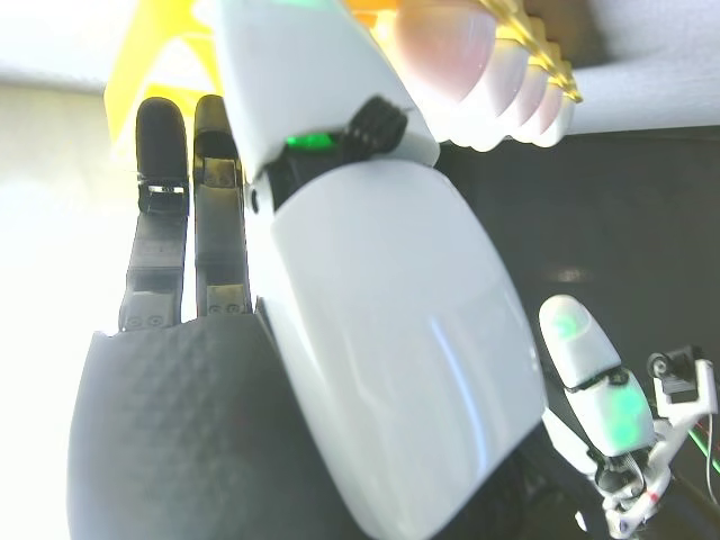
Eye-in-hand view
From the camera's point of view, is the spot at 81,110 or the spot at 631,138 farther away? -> In terms of distance to the camera, between the spot at 631,138 and the spot at 81,110 the larger belongs to the spot at 631,138.
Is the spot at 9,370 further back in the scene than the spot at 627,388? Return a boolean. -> True
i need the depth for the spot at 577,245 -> The estimated depth of the spot at 577,245 from the camera is 63.3 centimeters.
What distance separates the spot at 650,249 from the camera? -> Relative to the camera, the spot at 650,249 sits at a depth of 59.5 centimeters.
